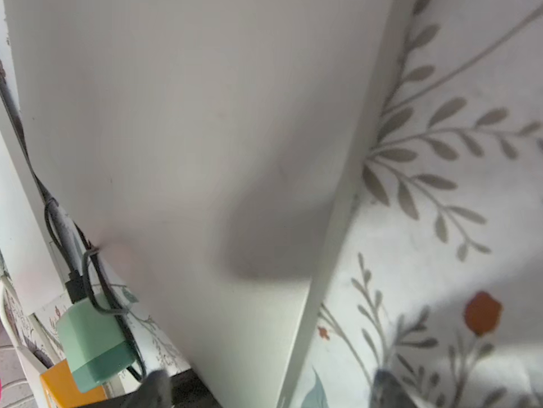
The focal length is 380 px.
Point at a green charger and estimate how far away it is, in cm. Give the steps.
Position in the image: (100, 354)
Endpoints: (72, 305), (109, 378)
Apparent span = sqrt((109 - 72)^2 + (378 - 305)^2) = 82 px
True span ≈ 4.7 cm
Depth = focal length * true span / apparent span = 380 * 4.7 / 82 = 21.8 cm
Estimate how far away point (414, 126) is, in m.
0.079
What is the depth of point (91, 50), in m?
0.144
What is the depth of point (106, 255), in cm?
19.7
